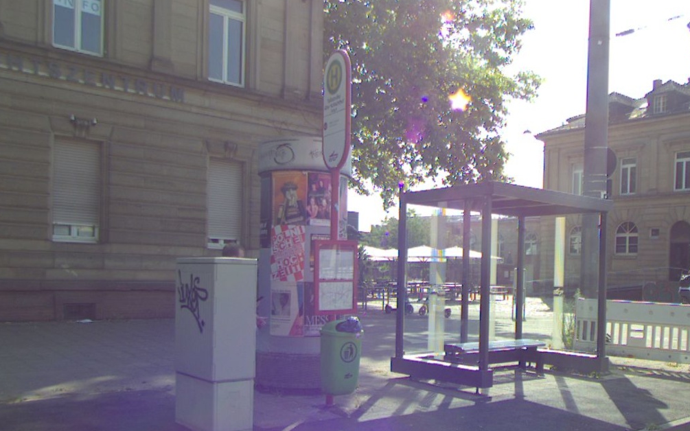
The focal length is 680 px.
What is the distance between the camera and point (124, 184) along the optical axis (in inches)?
592

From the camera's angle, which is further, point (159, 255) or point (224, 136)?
point (224, 136)

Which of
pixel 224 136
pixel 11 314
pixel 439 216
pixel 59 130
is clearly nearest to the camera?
pixel 439 216

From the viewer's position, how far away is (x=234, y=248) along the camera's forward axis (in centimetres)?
647

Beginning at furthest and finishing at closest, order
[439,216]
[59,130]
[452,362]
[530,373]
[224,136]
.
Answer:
[224,136] → [59,130] → [530,373] → [439,216] → [452,362]

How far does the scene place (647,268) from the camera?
127 feet

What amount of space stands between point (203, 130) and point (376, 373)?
9.06m

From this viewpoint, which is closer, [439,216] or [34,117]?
[439,216]

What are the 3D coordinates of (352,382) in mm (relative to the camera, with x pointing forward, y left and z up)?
(8003, -94, -1922)

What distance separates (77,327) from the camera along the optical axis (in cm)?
1284

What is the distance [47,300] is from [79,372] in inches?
238

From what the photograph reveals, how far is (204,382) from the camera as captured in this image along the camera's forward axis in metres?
5.65

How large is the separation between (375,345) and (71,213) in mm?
7199

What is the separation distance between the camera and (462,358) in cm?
964

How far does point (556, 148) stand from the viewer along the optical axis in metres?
44.6

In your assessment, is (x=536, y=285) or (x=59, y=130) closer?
(x=59, y=130)

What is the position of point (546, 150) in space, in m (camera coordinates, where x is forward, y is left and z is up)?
(45.10, -13.33, 4.08)

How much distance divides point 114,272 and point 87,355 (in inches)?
211

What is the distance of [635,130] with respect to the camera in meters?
40.3

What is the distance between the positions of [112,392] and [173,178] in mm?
8889

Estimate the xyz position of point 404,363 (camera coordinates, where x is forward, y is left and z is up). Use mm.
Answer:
(8842, -791, -1881)

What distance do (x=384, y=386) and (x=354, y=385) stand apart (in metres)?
0.91

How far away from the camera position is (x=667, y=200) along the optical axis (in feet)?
125
